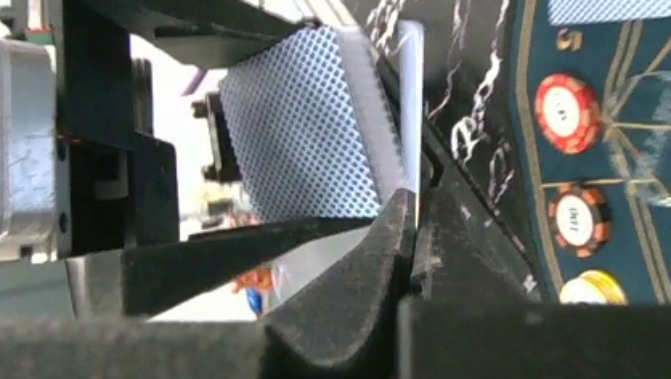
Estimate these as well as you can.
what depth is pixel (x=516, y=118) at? 16.2 inches.
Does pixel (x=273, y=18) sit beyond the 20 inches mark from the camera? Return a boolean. False
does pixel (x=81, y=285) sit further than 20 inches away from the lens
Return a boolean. False
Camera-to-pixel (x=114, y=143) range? 9.0 inches.
